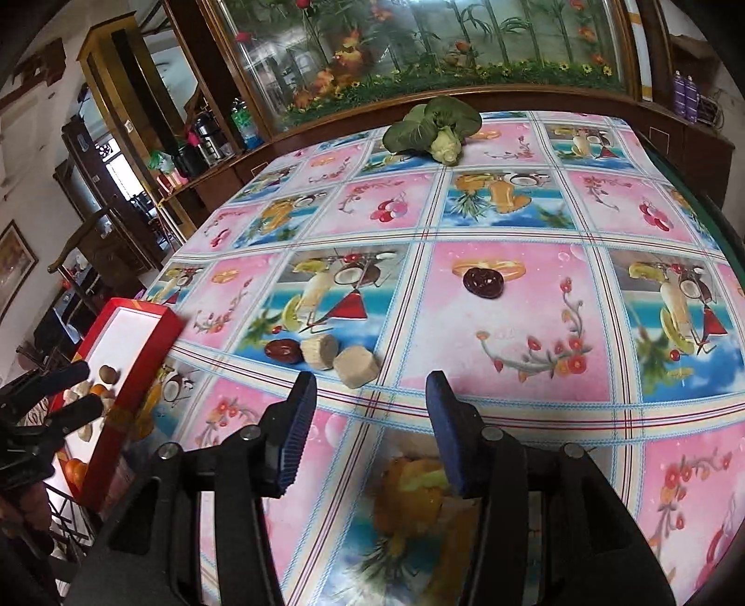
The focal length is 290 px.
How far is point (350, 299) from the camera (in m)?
0.216
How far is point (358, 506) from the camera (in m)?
0.116
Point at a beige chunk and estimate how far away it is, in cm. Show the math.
Location: (355, 365)
Edges: (346, 348), (365, 383)
Size in the image = √((365 − 346)² + (383 − 348)²) = 40 px
Actual size ≈ 2.3 cm
Depth = focal length × actual size / size in the image = 290 × 2.3 / 40 = 16.7 cm
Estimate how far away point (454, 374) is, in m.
0.150
